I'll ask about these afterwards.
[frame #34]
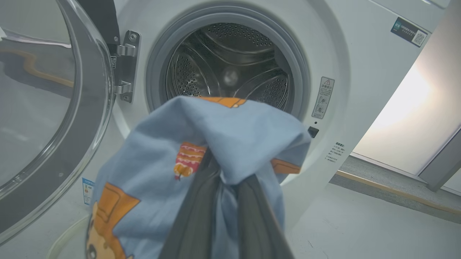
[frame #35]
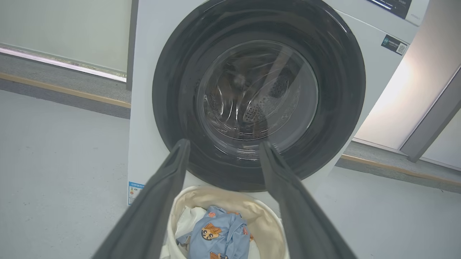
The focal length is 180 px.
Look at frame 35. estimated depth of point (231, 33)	36.4 centimeters
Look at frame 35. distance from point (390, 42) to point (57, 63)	165.1 centimeters
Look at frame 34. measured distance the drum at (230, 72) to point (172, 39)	33.8 centimeters
